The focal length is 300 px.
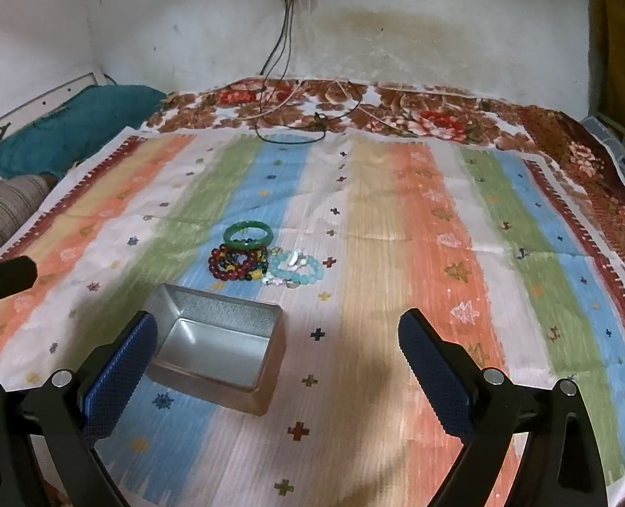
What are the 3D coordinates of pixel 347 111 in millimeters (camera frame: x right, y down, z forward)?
(113, -422, 837)

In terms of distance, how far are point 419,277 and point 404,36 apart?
851 mm

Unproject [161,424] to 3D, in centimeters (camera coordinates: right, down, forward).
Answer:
(-14.4, 17.4, 24.0)

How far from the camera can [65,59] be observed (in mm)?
746

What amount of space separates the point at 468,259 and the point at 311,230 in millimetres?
249

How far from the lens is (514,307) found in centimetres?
35.0

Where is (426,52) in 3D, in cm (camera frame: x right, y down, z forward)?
(40.2, -65.9, 80.5)

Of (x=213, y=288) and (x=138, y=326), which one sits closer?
(x=138, y=326)

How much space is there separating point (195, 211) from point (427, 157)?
0.530 metres

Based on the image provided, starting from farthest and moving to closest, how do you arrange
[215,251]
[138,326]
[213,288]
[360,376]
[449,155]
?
[449,155], [215,251], [213,288], [360,376], [138,326]

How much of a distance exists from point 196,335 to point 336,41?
97.2 centimetres

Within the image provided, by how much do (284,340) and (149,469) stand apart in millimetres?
197

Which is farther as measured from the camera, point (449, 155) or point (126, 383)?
point (449, 155)

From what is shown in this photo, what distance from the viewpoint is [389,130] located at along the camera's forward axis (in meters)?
0.777

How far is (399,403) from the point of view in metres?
0.269

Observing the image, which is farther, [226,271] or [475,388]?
[226,271]

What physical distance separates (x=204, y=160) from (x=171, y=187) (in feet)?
0.413

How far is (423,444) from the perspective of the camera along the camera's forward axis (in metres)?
0.234

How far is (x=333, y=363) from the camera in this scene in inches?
12.04

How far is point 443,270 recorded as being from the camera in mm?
404

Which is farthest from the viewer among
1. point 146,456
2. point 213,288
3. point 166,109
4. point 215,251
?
point 166,109

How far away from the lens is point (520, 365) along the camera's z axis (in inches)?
11.20

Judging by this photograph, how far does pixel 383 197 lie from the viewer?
53.6 cm
